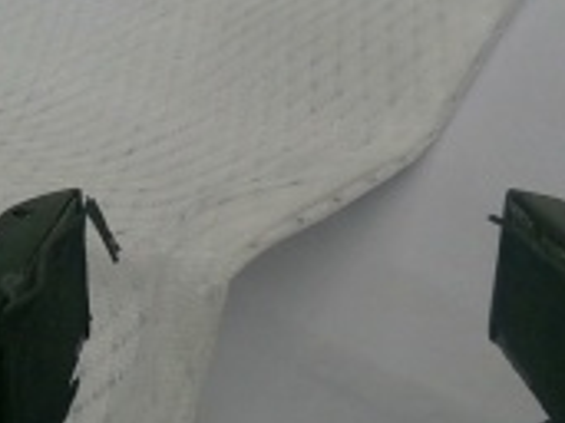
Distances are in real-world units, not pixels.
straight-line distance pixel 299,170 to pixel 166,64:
51 millimeters
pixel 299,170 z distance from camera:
175 millimeters
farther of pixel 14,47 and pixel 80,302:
pixel 14,47
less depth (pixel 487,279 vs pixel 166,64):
pixel 487,279
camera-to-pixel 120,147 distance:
181 millimeters
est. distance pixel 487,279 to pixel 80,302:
100 millimeters
